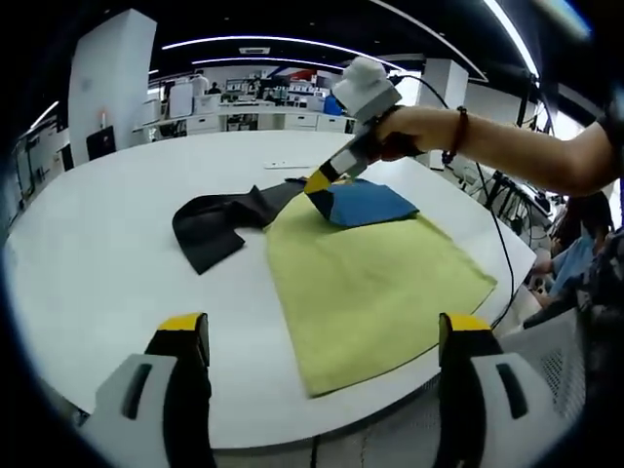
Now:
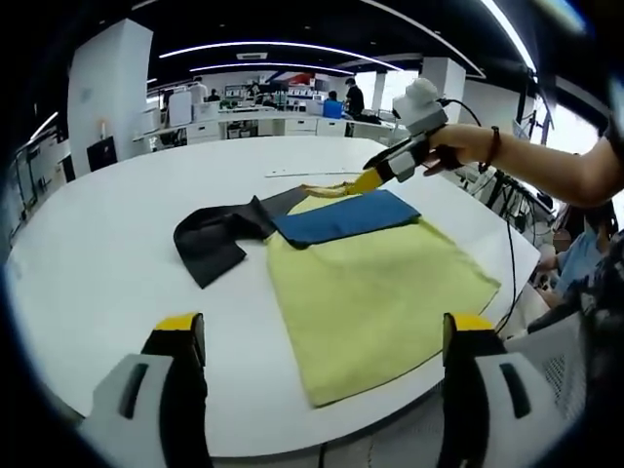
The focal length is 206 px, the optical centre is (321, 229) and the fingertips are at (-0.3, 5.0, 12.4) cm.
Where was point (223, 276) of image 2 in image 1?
[221, 262]
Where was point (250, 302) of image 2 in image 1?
[248, 289]
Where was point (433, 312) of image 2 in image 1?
[429, 305]
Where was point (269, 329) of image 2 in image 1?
[267, 316]
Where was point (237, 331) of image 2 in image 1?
[235, 317]
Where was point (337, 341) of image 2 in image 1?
[335, 331]
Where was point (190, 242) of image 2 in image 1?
[189, 228]
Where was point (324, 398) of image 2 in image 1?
[321, 388]
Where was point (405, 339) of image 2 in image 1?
[402, 331]
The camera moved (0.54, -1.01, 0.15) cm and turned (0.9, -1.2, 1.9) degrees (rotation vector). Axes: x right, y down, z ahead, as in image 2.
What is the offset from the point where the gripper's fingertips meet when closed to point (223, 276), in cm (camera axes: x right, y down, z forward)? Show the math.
In image 1: (221, 262)
Lens distortion: small
With the camera's turn undone = (221, 262) rotated by (-0.9, 1.2, -1.9) degrees = (227, 268)
Parallax in y = 268 - 276 = -8 px, too small to triangulate
Depth by eye ≈ 26.4 cm
Right of the camera ≈ -13.8 cm
Down from the camera ≈ 6.6 cm
Offset = (right, down, depth) - fingertips = (-13.8, 6.6, 26.4) - (-0.3, 5.0, 12.4) = (-13.5, 1.6, 14.0) cm
Between the fingers? no
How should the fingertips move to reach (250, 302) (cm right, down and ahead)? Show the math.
In image 1: (248, 289)
Lens distortion: small
With the camera's turn undone = (248, 289) rotated by (-0.9, 1.2, -1.9) degrees = (255, 294)
Parallax in y = 294 - 302 = -8 px, too small to triangulate
Depth by eye ≈ 23.7 cm
Right of the camera ≈ -9.0 cm
Down from the camera ≈ 9.2 cm
Offset = (right, down, depth) - fingertips = (-9.0, 9.2, 23.7) - (-0.3, 5.0, 12.4) = (-8.7, 4.2, 11.3) cm
Between the fingers? no
